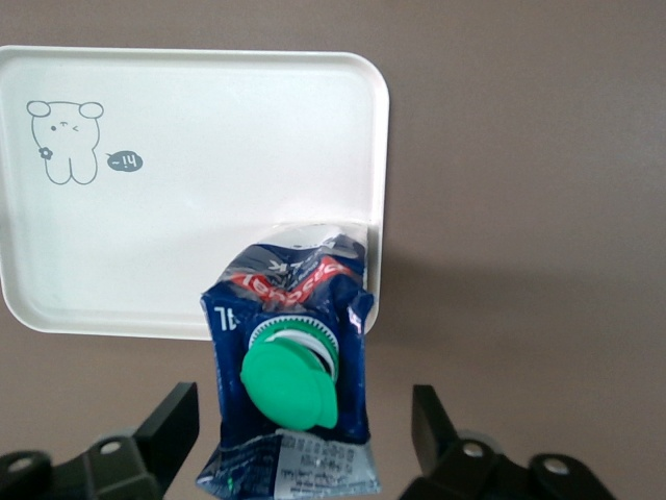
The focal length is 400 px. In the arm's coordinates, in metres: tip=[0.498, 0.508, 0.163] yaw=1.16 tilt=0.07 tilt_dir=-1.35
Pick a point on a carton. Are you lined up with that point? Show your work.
Carton: at (291, 375)
Spot straight below the gripper: (309, 398)
Offset right in the image ≈ -0.001 m
Offset up in the image ≈ 0.027 m
Image right, in the arm's axes = (cos(yaw), sin(yaw)) = (cos(1.16), sin(1.16)) = (0.399, 0.917)
Image up, in the arm's axes = (-sin(yaw), cos(yaw)) = (-0.917, 0.399)
Move = offset right × image right + offset up × image up = -0.001 × (0.399, 0.917) + 0.027 × (-0.917, 0.399) = (-0.025, 0.010) m
Goal = tip + move = (0.498, 0.508) + (-0.025, 0.010) = (0.473, 0.518) m
Length of the move = √((-0.025)² + 0.010²) = 0.027 m
Lined up (within 0.02 m)? 0.027 ≥ 0.02, so no
